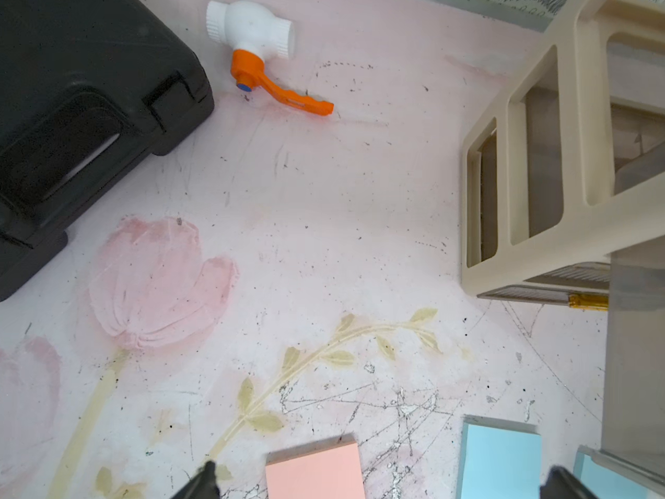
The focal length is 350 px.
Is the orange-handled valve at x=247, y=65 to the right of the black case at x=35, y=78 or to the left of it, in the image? right
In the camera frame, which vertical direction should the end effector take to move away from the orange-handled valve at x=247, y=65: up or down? down
